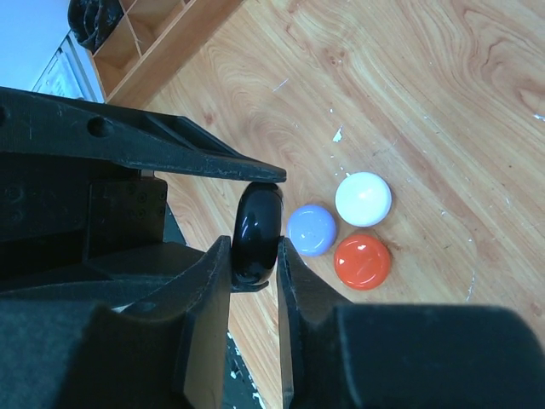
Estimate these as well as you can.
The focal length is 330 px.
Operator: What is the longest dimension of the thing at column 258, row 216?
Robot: Roughly 5.2 centimetres.
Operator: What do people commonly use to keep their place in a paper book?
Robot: A bookmark
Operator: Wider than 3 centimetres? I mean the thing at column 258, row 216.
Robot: No.
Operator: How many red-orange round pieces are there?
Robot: There is one red-orange round piece.
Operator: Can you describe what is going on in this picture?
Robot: A black gripper is holding a shiny, dark, rounded object above a wood-grain surface. Some small glossy round pieces in different colours lie nearby, and part of a wooden tray with compartments is visible in the upper left.
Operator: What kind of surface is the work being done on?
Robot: It is a light brown surface with a wood grain pattern.
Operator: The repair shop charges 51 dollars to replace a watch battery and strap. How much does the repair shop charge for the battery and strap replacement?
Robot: 51 dollars
